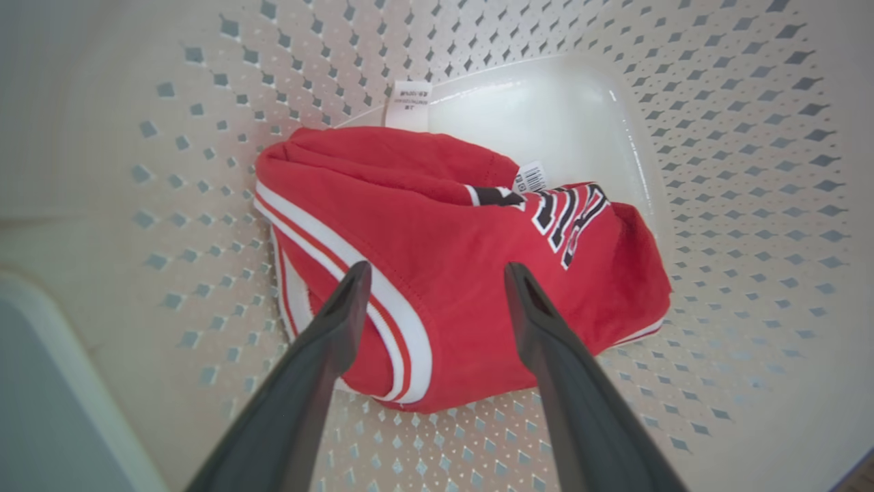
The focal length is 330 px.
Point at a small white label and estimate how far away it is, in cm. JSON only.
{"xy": [411, 93], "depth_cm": 20.7}
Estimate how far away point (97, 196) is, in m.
0.091
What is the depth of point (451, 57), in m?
0.200
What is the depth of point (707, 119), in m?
0.178
